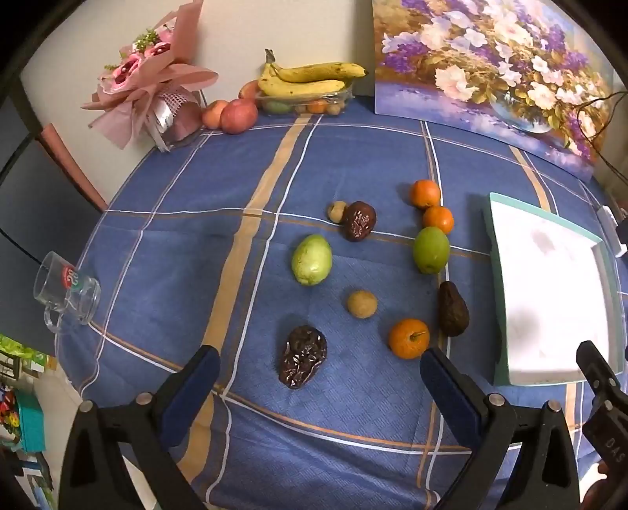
the green round fruit camera range - 21 cm
the pale green guava width across - 4 cm
the dark avocado compared to the fruit container, nearer - the dark avocado
